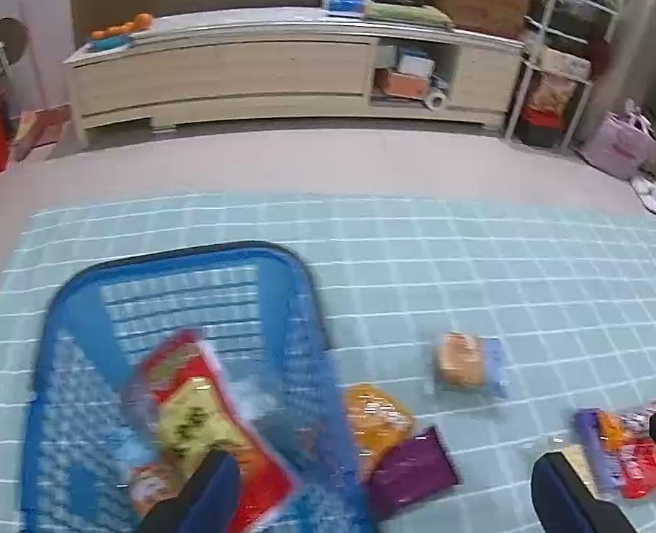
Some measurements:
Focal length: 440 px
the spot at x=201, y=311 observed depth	301 millimeters
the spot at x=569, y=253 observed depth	502 millimeters
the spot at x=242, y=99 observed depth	1480 millimeters
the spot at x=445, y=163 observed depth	1450 millimeters
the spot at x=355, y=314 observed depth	410 millimeters
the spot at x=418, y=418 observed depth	333 millimeters
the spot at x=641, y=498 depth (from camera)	272 millimeters
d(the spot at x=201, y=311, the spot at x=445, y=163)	1305 millimeters
